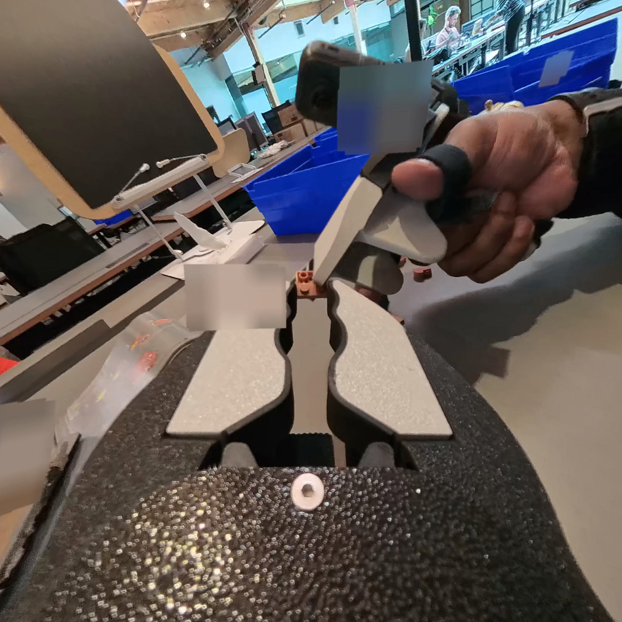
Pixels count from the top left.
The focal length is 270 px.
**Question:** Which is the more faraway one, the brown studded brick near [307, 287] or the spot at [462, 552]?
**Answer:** the brown studded brick near [307, 287]

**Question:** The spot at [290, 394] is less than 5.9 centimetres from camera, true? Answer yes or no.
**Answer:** no

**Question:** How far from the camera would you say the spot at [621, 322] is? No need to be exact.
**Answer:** approximately 17 centimetres

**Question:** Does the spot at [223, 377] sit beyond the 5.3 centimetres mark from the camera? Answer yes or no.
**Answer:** yes

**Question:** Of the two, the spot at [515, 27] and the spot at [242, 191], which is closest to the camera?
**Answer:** the spot at [242, 191]

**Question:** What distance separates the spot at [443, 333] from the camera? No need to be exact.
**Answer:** approximately 21 centimetres

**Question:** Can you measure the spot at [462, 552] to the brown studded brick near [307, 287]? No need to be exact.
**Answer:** approximately 11 centimetres

